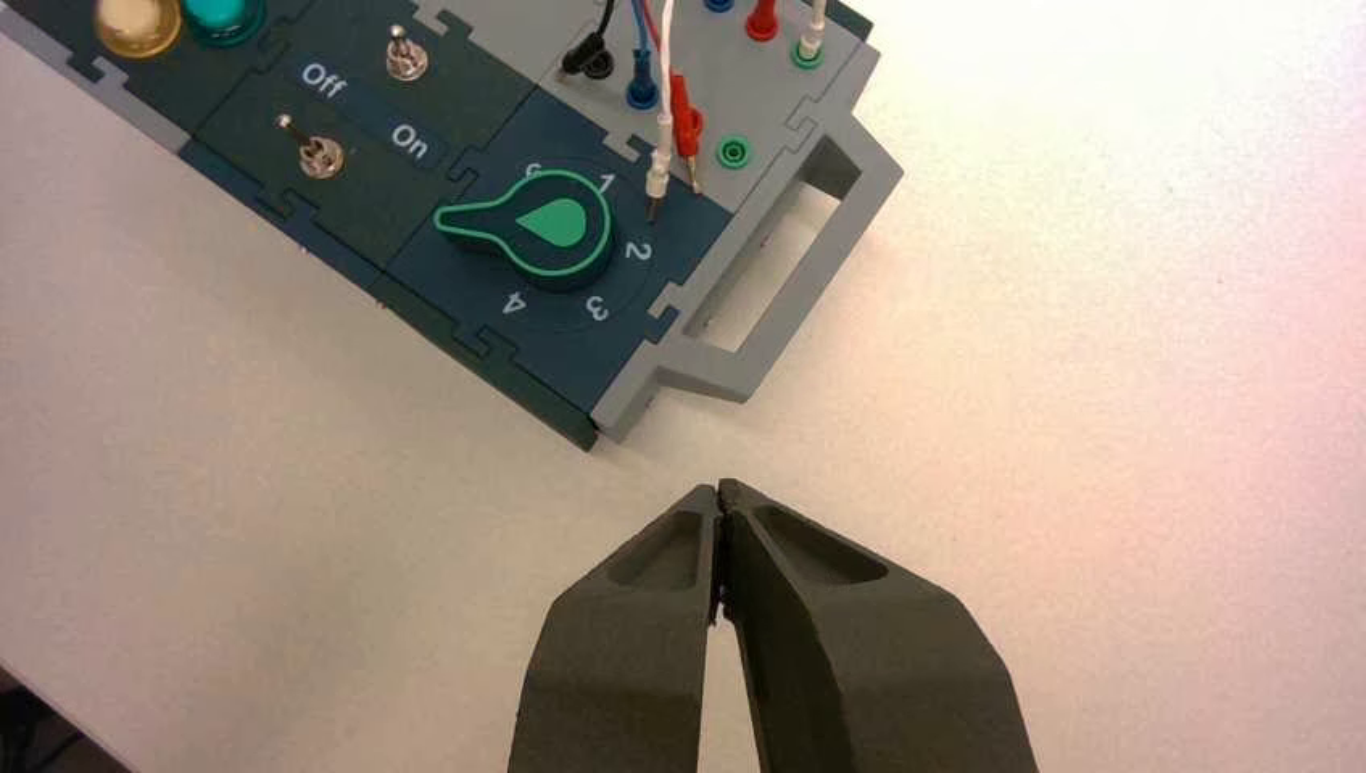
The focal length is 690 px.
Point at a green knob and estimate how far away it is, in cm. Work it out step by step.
Pixel: (542, 227)
Edge pixels: (509, 260), (557, 171)
Size in the image = sqrt((557 - 509)^2 + (260 - 171)^2) = 101 px
True size ≈ 3.8 cm
Distance = focal length * true size / size in the image = 690 * 3.8 / 101 = 26.0 cm
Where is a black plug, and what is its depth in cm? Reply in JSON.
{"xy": [591, 62], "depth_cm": 28.3}
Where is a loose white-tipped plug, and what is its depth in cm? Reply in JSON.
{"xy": [659, 177], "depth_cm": 25.4}
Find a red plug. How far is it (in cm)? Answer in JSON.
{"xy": [683, 113], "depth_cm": 27.1}
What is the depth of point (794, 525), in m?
0.110
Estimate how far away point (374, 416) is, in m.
0.346
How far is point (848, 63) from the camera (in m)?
0.290
